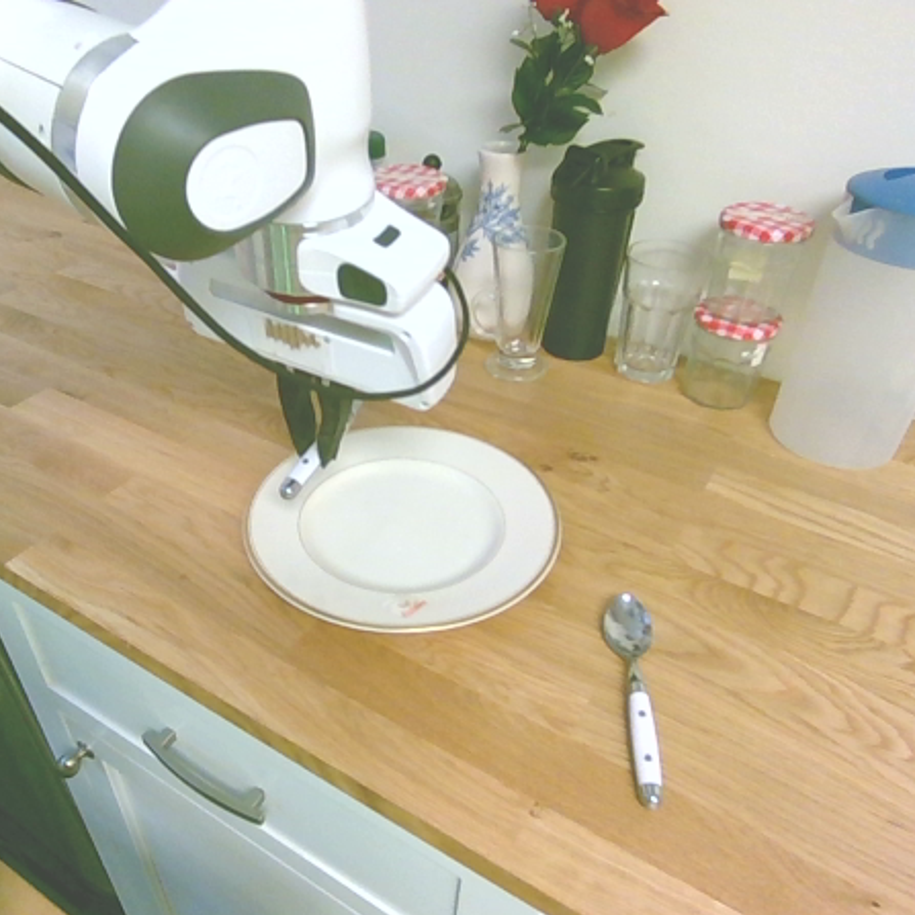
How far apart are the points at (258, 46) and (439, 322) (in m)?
0.181
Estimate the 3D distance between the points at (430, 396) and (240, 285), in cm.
14.6
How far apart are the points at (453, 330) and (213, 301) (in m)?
0.167
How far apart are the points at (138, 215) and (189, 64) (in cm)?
6.6
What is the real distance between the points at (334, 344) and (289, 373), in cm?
6.2
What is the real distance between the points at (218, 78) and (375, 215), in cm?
14.4
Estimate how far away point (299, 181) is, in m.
0.392
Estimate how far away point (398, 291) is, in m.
0.450
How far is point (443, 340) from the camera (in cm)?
49.3
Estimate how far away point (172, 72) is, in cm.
34.0
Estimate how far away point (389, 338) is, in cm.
49.7
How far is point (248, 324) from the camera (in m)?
0.547
